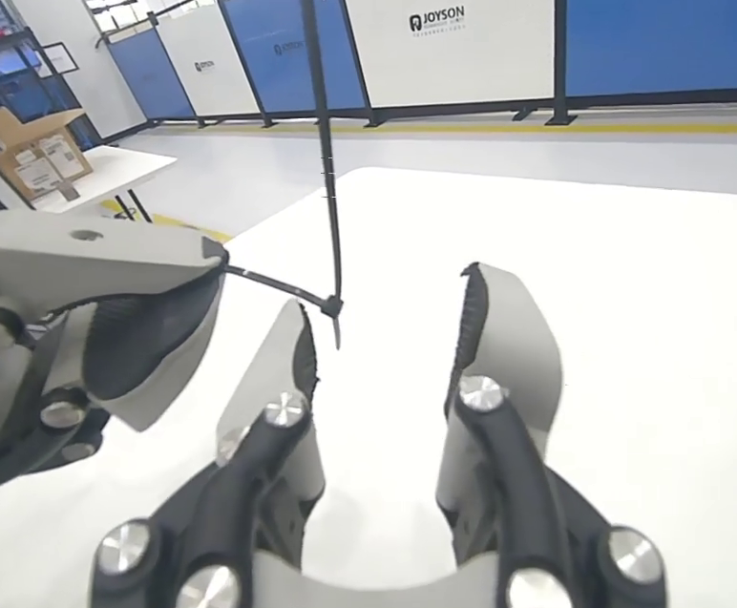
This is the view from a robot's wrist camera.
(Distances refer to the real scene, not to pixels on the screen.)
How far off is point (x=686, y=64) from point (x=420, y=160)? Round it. 1.2 metres
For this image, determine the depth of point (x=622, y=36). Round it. 1.9 metres
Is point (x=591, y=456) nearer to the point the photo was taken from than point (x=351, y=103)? yes
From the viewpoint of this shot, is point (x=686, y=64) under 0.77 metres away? no
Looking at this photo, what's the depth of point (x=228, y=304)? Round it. 0.4 metres
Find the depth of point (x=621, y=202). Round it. 0.4 metres
